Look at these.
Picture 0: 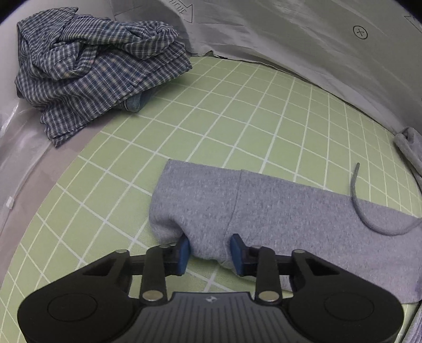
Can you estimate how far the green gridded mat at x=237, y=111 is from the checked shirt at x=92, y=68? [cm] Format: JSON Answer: {"value_cm": 21.5}
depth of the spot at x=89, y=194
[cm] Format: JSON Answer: {"value_cm": 18.2}
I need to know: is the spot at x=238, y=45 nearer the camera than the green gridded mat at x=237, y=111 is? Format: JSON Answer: {"value": false}
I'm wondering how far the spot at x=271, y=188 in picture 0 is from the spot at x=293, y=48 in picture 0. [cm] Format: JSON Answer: {"value_cm": 31.1}
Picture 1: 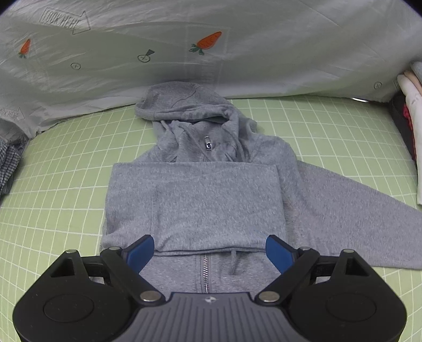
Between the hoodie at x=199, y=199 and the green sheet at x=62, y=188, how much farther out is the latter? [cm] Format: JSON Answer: {"value_cm": 5.4}
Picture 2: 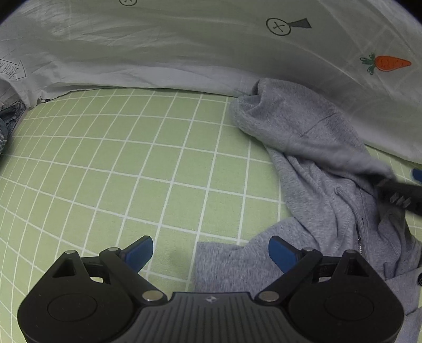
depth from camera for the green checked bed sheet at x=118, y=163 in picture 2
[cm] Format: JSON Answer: {"value_cm": 20.9}
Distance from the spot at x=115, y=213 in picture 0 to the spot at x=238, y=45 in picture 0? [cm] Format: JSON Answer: {"value_cm": 38.6}
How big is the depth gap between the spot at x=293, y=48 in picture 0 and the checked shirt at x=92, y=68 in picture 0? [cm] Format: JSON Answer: {"value_cm": 9.1}
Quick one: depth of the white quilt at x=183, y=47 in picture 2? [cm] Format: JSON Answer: {"value_cm": 21.2}
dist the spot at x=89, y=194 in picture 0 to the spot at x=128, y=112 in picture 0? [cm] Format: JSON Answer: {"value_cm": 13.5}
